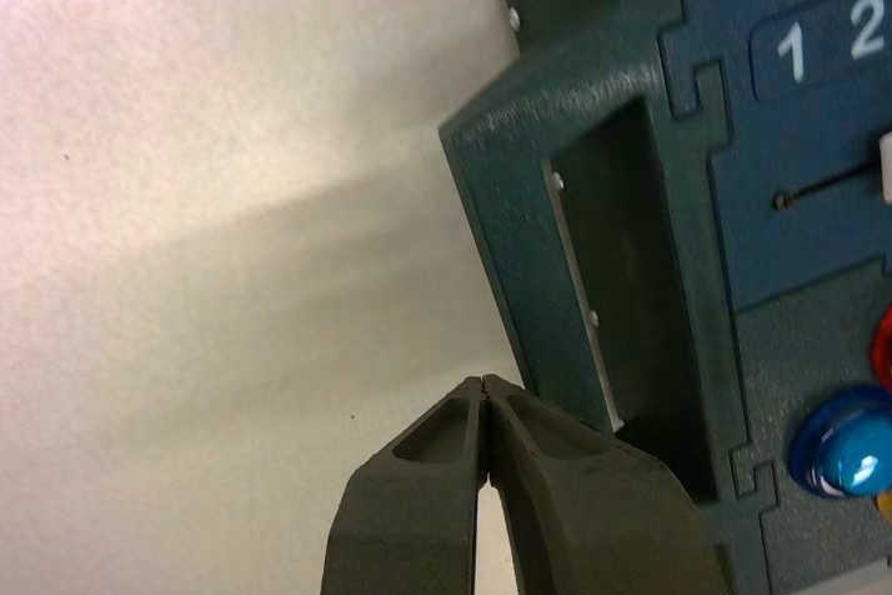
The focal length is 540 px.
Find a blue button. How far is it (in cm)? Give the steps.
Position in the image: (852, 453)
Edge pixels: (849, 390), (854, 495)
Apparent span = sqrt((854 - 849)^2 + (495 - 390)^2) = 105 px
Physical span ≈ 2.8 cm
Depth = focal length * physical span / apparent span = 540 * 2.8 / 105 = 14.4 cm
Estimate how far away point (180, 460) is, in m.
0.216
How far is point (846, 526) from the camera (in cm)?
15.8
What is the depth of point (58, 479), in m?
0.210
